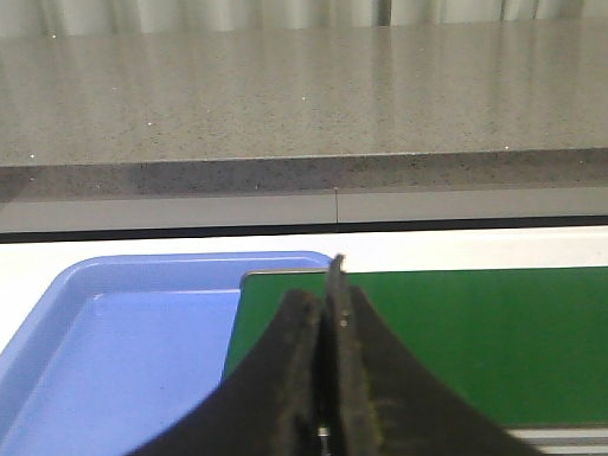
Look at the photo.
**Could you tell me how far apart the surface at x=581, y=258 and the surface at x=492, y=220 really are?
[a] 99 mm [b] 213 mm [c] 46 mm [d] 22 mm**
[a]

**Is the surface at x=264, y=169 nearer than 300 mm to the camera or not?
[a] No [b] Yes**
[a]

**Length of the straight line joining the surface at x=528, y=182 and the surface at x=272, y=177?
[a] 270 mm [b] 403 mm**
[a]

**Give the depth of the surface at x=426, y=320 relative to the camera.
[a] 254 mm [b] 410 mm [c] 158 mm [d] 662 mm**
[b]

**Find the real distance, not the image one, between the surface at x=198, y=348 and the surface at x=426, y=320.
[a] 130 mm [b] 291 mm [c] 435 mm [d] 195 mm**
[d]

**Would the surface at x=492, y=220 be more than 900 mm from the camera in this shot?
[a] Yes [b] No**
[b]

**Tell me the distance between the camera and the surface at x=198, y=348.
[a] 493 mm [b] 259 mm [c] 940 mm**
[a]

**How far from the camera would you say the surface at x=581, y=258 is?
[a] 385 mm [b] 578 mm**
[b]

